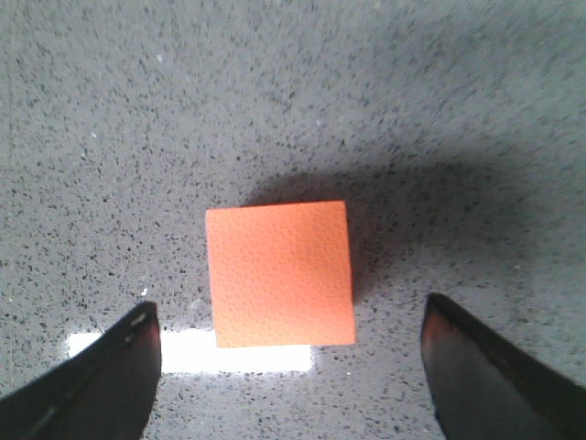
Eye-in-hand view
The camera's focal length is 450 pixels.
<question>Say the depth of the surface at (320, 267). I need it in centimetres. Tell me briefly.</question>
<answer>About 19.0 cm from the camera.</answer>
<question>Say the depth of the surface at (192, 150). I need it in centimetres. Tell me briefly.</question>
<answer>About 25.8 cm from the camera.</answer>
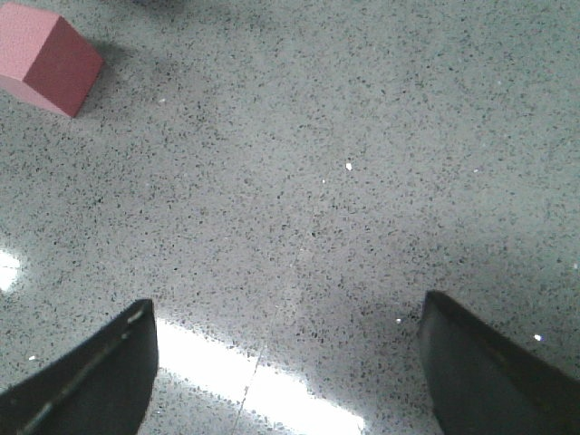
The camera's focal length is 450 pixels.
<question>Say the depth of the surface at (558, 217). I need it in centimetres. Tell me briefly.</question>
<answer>About 28.1 cm from the camera.</answer>
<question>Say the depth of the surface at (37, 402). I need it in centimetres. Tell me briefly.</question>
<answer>About 7.0 cm from the camera.</answer>
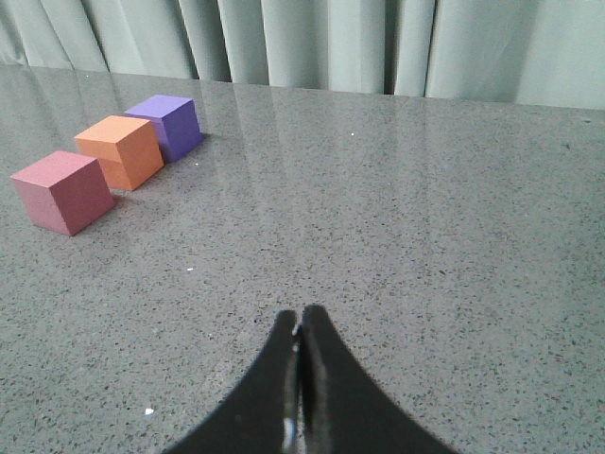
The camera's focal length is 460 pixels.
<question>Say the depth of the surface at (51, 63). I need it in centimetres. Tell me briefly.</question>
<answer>About 97.6 cm from the camera.</answer>
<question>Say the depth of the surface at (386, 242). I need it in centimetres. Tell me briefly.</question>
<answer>About 41.1 cm from the camera.</answer>
